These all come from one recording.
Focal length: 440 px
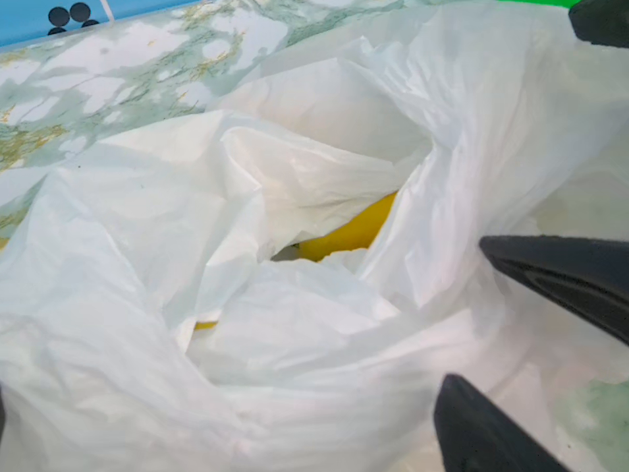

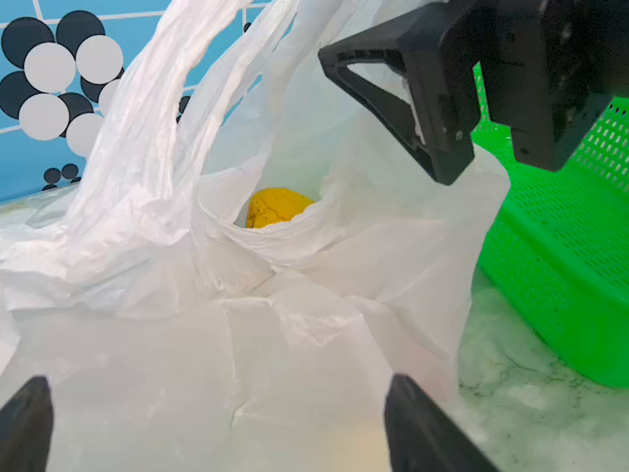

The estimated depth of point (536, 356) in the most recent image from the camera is 39.3 centimeters.
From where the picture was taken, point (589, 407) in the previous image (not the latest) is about 28.6 centimeters away.
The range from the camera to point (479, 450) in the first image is 9.2 centimeters.
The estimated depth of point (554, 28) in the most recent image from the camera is 14.4 centimeters.
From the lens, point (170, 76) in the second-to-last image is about 35.0 centimeters away.
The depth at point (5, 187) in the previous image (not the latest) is 27.6 centimeters.
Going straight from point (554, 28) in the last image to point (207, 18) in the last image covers 13.5 centimeters.
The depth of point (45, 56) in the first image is 33.8 centimeters.
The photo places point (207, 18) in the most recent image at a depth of 19.3 centimeters.
